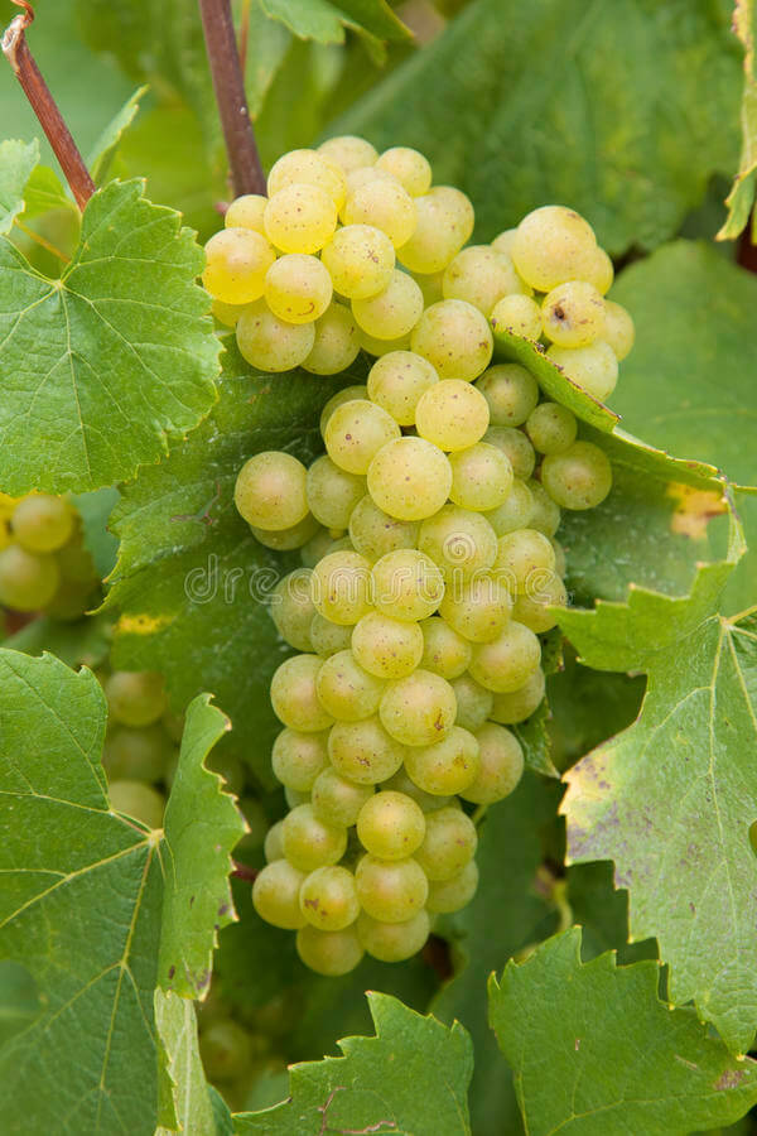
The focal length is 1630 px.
At what distance from the camera does the bunch of grapes at (406, 523) appear?
Options: 11.9 inches | 22.2 inches
11.9 inches
Would the green grape at (553, 248) be more than 27 inches from the camera in this shot?
Options: Yes | No
No
From this vantage point, how far off is the single grape at (410, 479)?
Options: 27.2 inches | 17.7 inches | 11.5 inches
11.5 inches
What's the spatial distance between the green grape at (553, 248) and the bunch of grapes at (406, 523)?
Options: 4.3 inches | 2.3 inches
2.3 inches
Camera-to-grape leaf at (197, 858) range?
Options: 7.5 inches | 11.3 inches | 5.0 inches
11.3 inches
Estimate depth: the spot at (411, 843).
Options: 11.9 inches | 6.8 inches
11.9 inches
What is the distance between the single grape at (410, 479) and the grape leaf at (197, 858), measured point to point?
Options: 13.9 inches | 3.0 inches | 29.8 inches | 6.5 inches
3.0 inches
